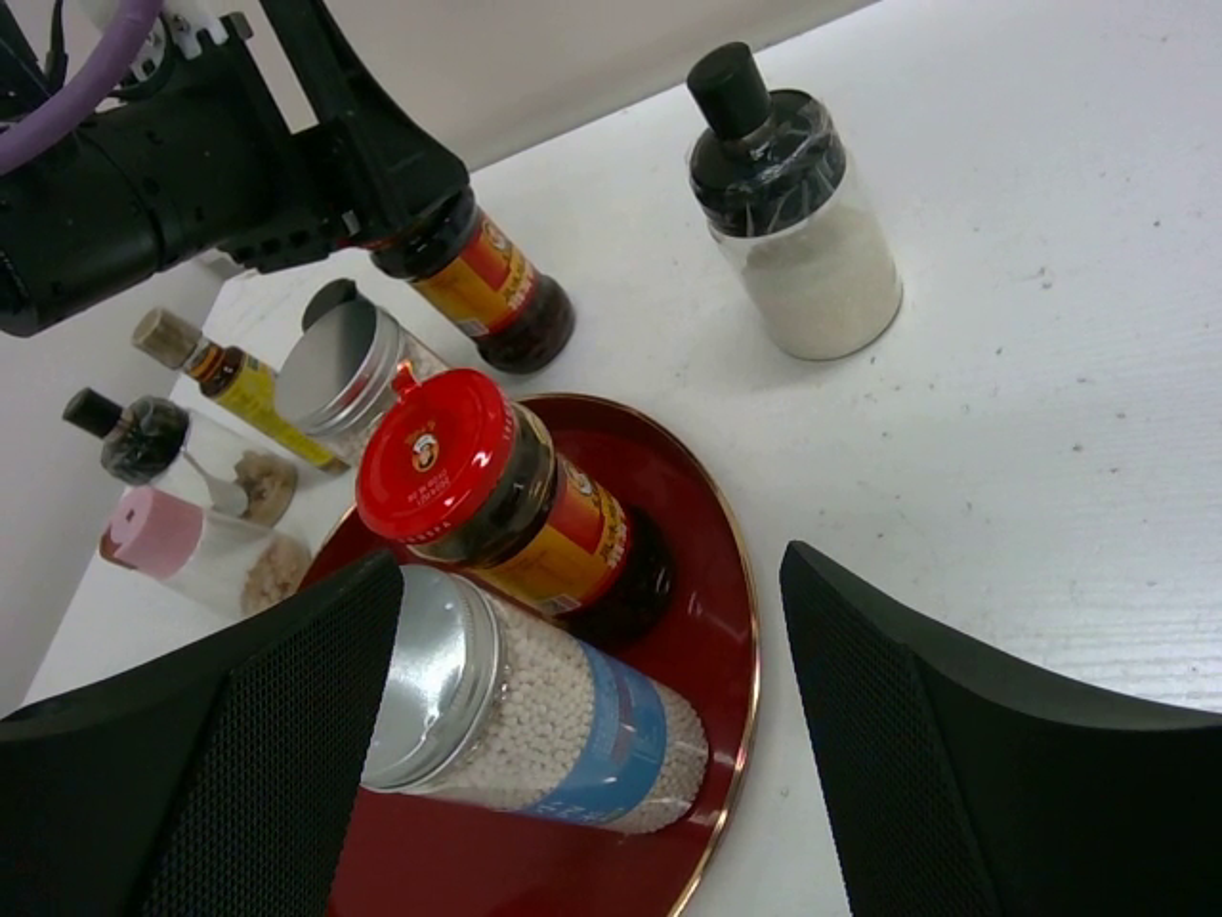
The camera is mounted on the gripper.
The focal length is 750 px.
Prompt: what depth is the red-capped jar at (464, 478) at
Response: 24.0 centimetres

Prompt: How far is the black cap at (728, 86) to the red-capped jar at (464, 478)?
Response: 16.3 centimetres

Prompt: What's the grasp width for the black cap at (728, 86)?
Response: 2.3 centimetres

Prompt: Could you estimate how far the black cap at (728, 86) is from the camera?
Response: 26.1 centimetres

